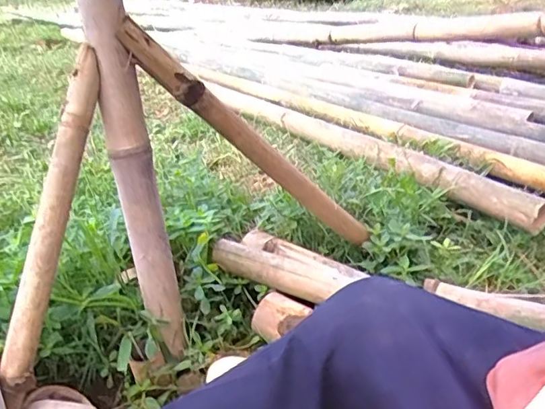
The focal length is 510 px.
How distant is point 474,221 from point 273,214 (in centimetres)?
42.5

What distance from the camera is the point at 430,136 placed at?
133.4 cm

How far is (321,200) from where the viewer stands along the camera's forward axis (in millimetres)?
884

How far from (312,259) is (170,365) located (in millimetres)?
297

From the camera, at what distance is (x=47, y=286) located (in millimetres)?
664

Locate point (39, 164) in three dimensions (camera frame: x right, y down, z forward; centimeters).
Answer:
(-65.4, -11.2, 143.3)

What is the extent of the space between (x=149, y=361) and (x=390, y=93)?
3.799ft

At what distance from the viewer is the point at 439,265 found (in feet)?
3.158

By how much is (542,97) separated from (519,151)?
0.371 m

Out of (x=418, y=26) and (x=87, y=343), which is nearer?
(x=87, y=343)

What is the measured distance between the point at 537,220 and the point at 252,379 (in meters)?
0.724

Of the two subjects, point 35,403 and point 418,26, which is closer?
point 35,403

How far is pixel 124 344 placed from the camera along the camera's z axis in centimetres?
71.2

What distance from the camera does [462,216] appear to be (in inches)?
42.77

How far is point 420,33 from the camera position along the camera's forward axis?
5.637 feet

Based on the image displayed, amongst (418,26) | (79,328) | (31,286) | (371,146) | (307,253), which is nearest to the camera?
(31,286)

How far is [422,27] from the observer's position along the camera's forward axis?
1.722 meters

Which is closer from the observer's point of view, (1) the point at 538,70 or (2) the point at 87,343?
(2) the point at 87,343

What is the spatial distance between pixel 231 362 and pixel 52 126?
129.4 cm

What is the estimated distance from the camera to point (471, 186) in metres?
1.074

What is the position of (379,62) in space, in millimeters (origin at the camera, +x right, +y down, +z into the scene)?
(370, -491, 1769)

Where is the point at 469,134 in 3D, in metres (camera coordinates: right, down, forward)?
(0.502, -0.179, 1.297)

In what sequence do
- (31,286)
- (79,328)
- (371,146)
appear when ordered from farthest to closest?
(371,146), (79,328), (31,286)
